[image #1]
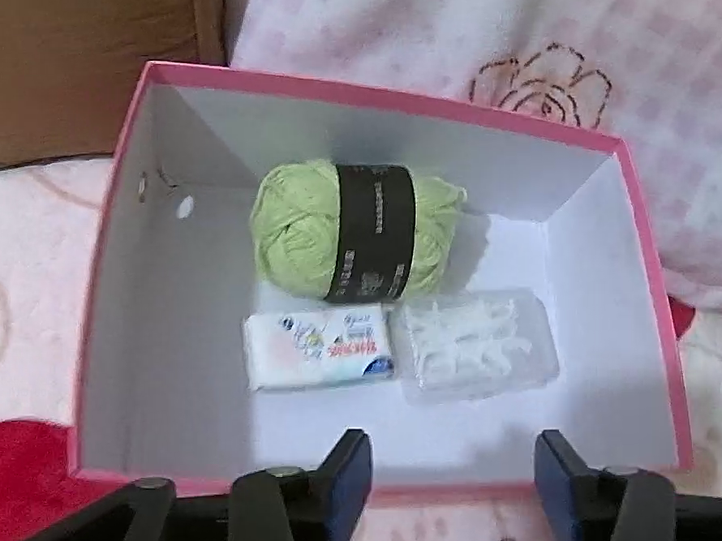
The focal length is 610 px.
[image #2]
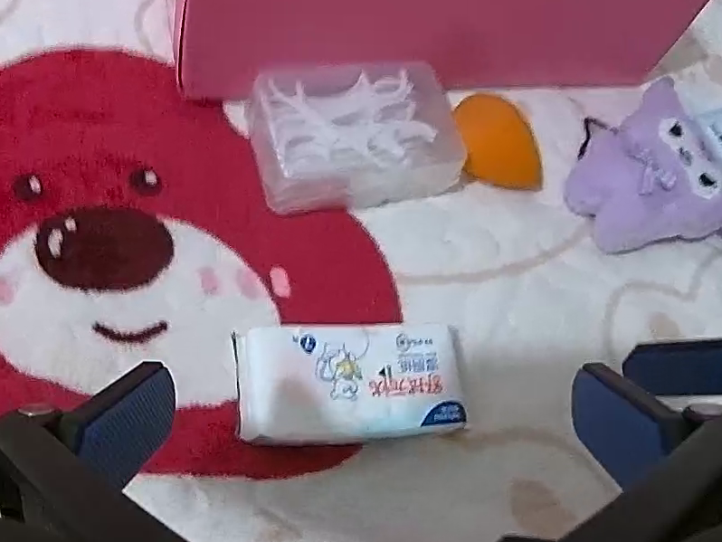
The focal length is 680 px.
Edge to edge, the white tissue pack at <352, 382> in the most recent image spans 4.3cm.
